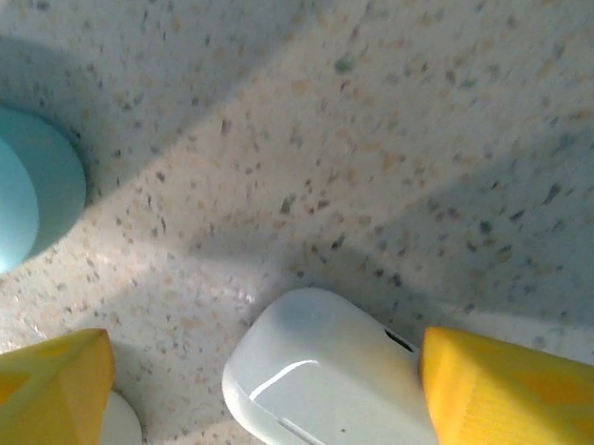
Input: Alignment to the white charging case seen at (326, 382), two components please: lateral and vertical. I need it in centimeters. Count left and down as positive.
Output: (-1.4, 0.6)
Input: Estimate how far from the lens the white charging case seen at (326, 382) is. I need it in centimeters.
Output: 9.2
